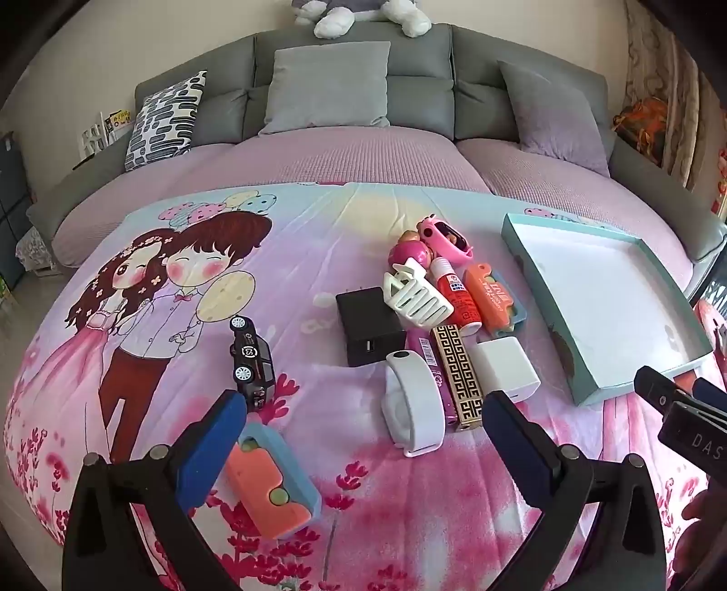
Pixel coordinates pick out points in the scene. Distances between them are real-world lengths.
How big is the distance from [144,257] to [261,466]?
0.325m

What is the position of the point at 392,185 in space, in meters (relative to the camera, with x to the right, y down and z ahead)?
(0.047, -0.197, 0.398)

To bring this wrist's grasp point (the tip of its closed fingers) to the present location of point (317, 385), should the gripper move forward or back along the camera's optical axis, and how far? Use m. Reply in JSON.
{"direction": "forward", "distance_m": 0.057}

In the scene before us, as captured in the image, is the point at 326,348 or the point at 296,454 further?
the point at 326,348

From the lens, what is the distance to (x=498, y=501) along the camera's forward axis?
0.412ft

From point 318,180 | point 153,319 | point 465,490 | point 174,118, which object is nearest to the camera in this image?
point 465,490

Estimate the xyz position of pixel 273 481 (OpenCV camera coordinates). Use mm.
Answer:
(-48, 91, 127)

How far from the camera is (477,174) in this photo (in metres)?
0.518

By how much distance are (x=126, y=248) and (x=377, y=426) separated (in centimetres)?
42.7

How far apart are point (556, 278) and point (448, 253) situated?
0.136 metres

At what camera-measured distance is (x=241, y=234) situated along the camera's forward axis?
0.310 meters

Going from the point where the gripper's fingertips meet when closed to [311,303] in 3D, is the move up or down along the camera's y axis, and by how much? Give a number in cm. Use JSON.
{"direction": "up", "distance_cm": 4.4}

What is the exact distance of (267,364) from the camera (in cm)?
17.5

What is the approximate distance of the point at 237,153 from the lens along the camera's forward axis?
0.598 metres

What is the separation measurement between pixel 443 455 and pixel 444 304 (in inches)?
4.27

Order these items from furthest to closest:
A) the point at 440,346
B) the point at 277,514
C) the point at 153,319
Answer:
1. the point at 153,319
2. the point at 440,346
3. the point at 277,514

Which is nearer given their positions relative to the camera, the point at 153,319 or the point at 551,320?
the point at 551,320

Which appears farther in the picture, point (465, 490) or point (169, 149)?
point (169, 149)

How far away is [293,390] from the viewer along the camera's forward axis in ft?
0.604

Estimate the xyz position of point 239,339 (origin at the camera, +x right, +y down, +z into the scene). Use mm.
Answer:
(-84, 18, 176)

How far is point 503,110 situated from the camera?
2.229 feet

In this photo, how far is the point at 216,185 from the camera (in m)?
0.471

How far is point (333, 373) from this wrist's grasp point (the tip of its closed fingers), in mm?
68

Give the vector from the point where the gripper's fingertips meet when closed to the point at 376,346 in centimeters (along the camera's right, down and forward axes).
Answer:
(1.0, -1.2, 6.0)

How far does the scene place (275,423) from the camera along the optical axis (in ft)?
0.551

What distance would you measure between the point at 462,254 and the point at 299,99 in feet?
2.542

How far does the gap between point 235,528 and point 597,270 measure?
0.443 m
